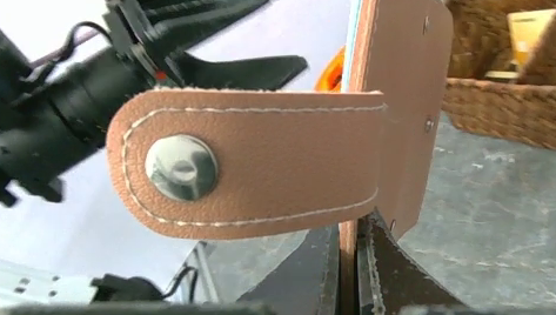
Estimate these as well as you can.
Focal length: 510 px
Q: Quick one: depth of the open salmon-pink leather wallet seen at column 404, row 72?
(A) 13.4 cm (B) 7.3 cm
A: (A)
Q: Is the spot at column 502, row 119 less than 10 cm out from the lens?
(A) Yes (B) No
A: (B)
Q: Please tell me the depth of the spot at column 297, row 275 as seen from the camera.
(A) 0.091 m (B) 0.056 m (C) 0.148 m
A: (A)
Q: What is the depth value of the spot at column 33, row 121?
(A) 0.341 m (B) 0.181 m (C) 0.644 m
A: (A)
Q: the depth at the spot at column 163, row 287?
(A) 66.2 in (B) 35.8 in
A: (B)
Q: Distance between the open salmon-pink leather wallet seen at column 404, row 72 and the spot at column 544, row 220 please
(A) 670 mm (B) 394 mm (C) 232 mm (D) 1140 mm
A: (C)
